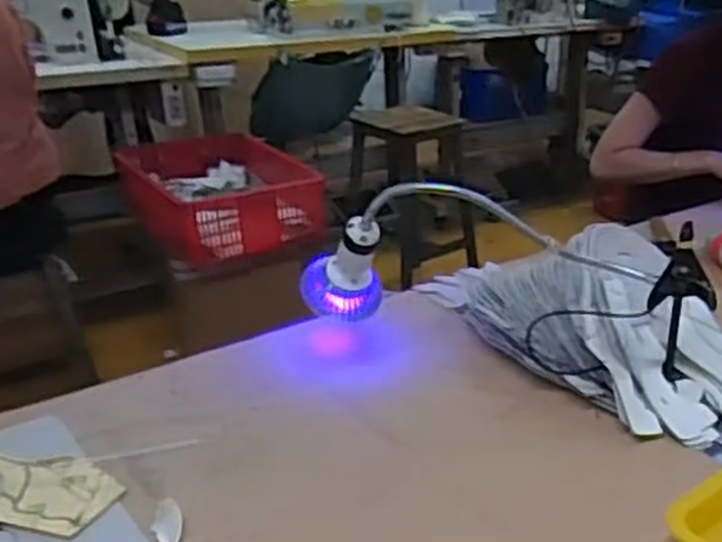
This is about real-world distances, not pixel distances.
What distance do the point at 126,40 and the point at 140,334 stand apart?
31.19 inches

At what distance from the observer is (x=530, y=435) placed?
85.6cm

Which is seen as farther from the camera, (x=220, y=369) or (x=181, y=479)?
(x=220, y=369)

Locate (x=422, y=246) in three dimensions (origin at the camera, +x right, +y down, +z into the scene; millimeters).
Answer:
(193, -71, 2681)

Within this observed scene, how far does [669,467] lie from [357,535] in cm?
30.4

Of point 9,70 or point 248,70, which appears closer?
point 9,70

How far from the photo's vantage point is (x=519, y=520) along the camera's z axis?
28.59 inches

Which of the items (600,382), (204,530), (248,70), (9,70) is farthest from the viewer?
(248,70)

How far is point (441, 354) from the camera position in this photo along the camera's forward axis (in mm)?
1021

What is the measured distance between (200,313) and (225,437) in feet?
5.15

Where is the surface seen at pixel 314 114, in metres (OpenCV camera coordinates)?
(-0.124, -0.467, 2.811)

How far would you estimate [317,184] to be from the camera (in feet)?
7.87

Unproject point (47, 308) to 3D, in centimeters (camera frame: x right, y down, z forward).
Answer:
(-70.0, 9.9, 217.2)

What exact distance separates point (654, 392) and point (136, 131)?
216.4 centimetres

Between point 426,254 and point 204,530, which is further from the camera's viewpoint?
point 426,254

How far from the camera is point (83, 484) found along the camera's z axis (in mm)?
821

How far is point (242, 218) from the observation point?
221.3 centimetres

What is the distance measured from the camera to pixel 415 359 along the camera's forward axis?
1.01 metres

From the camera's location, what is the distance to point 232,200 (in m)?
2.18

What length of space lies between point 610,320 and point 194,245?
1451mm

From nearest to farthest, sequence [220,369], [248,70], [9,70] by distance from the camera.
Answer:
[220,369]
[9,70]
[248,70]

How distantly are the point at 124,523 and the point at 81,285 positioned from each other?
5.030 ft

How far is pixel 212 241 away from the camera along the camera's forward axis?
219.2 centimetres
